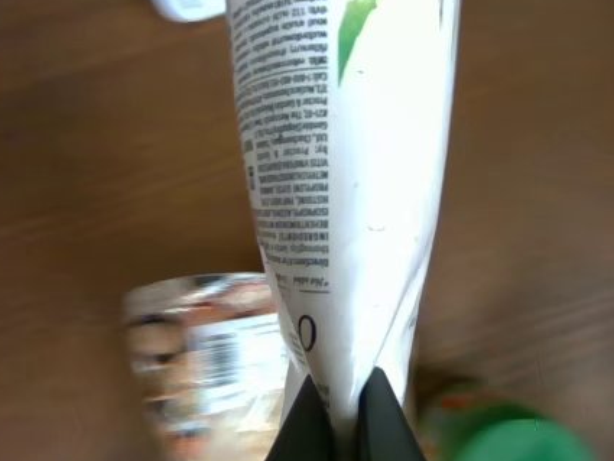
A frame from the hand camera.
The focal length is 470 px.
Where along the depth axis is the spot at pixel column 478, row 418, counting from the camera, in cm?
20.8 centimetres.
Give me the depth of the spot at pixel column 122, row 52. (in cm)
30.7 centimetres.
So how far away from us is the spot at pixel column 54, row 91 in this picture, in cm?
30.5 centimetres.
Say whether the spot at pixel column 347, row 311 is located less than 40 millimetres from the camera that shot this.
No.
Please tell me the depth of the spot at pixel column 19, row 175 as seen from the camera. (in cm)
29.9 centimetres.
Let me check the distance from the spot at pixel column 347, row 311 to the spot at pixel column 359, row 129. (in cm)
2.8 centimetres.
